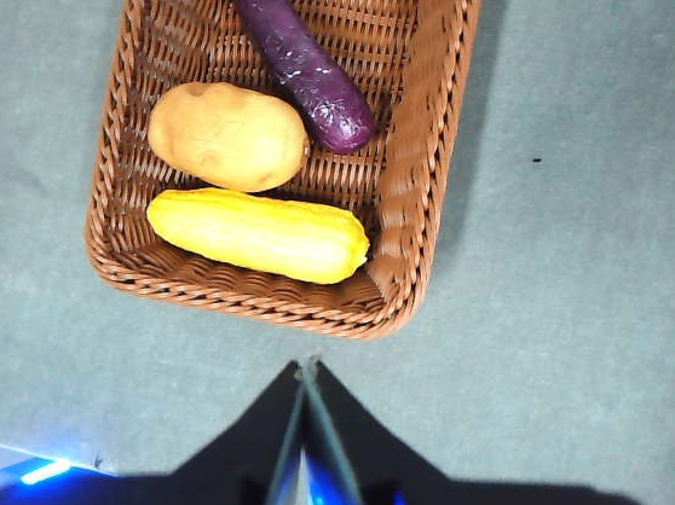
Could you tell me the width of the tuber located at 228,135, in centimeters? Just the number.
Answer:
5.6
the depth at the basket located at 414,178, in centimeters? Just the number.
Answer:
29.8
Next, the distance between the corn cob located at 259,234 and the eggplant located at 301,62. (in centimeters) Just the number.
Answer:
9.9
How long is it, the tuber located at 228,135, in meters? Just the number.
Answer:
0.091
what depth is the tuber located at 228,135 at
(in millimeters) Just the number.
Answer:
291
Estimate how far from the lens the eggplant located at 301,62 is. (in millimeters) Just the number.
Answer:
305
